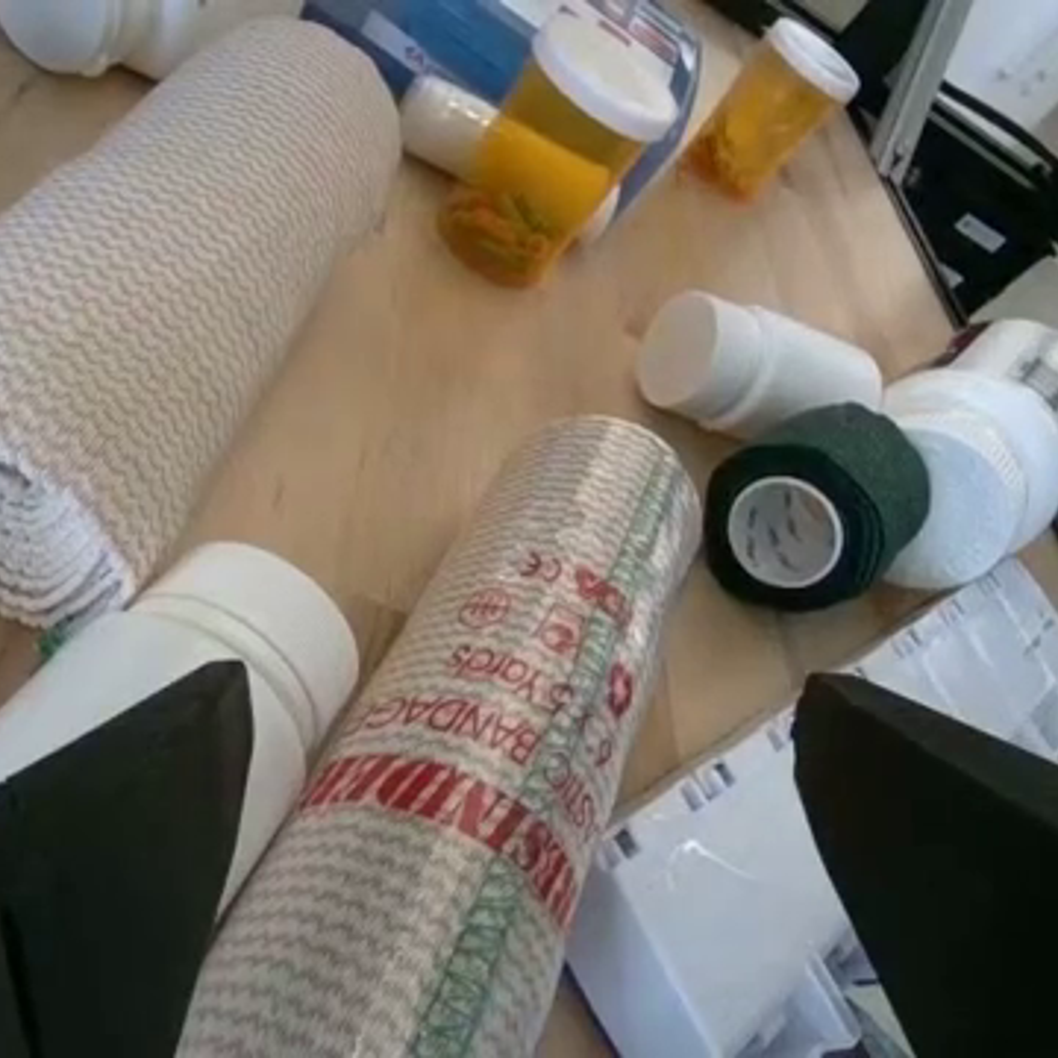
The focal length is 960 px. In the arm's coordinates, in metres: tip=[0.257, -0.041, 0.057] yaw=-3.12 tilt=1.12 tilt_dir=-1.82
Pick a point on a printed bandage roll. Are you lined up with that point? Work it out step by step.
Printed bandage roll: at (501, 733)
Going straight down, the gripper lands at: (400, 806)
Error right in the image ≈ 0.014 m
Error up in the image ≈ 0.014 m
Image right, in the arm's axes = (cos(yaw), sin(yaw)) = (cos(-3.12), sin(-3.12)) = (-1.000, -0.022)
Image up, in the arm's axes = (-sin(yaw), cos(yaw)) = (0.022, -1.000)
Move = error right · image right + error up · image up = 0.014 · (-1.000, -0.022) + 0.014 · (0.022, -1.000) = (-0.014, -0.014) m
New position = tip + move = (0.257, -0.041) + (-0.014, -0.014) = (0.243, -0.055) m
Length of the move = √((-0.014)² + (-0.014)²) = 0.01980 m
Lined up (within 0.02 m)? 0.01980 < 0.02, so yes
